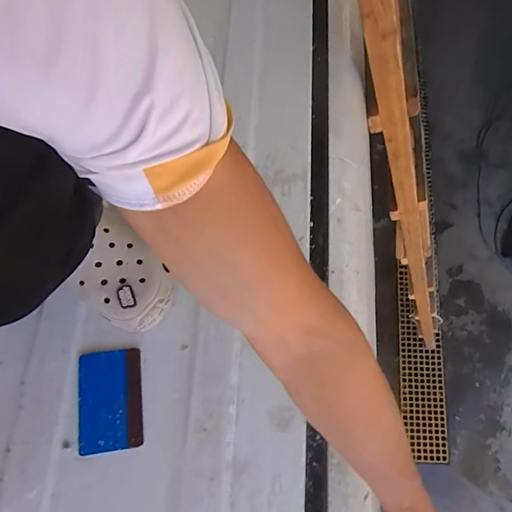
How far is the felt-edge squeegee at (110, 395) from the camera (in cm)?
50.4
